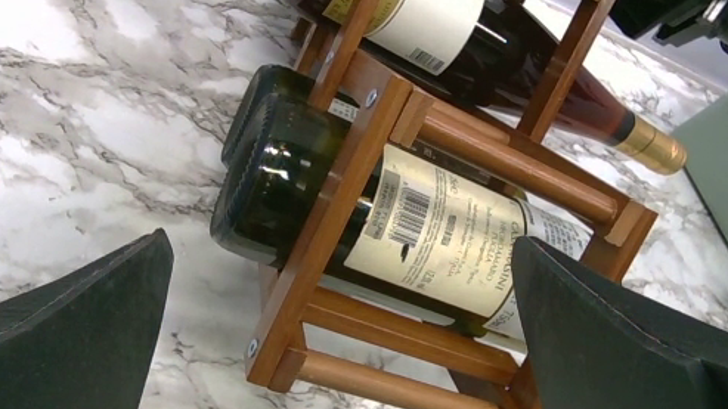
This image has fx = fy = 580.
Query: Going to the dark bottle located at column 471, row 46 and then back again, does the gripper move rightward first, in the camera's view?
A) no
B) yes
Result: B
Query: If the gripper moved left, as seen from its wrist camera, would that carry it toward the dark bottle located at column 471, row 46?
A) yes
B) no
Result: B
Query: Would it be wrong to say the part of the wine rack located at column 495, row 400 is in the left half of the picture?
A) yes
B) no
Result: A
